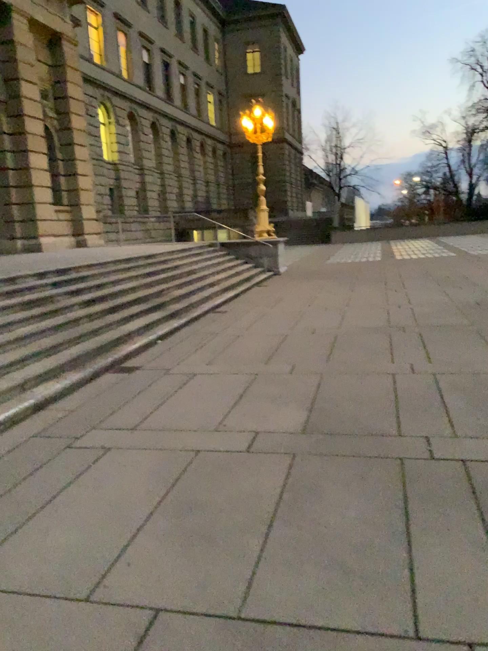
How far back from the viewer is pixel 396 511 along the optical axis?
10.1ft

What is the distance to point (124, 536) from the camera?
3018 millimetres

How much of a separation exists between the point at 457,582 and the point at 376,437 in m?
1.68

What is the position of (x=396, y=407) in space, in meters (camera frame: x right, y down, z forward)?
(1.34, 0.77, 4.72)

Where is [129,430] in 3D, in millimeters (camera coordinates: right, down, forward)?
(-967, 950, 4613)

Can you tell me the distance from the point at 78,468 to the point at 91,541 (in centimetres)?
104

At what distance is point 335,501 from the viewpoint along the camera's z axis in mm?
3246

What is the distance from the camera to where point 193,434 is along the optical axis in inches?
175

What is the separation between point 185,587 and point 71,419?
2.70m

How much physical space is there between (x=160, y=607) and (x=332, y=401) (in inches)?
113

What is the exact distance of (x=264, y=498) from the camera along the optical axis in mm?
3338

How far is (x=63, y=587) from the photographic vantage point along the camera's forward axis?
8.55 ft

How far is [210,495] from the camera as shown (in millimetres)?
3412

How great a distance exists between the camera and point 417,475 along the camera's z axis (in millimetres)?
3492

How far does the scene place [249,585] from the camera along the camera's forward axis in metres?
2.54

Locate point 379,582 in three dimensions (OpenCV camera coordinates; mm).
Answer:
(626, 1216, 2492)
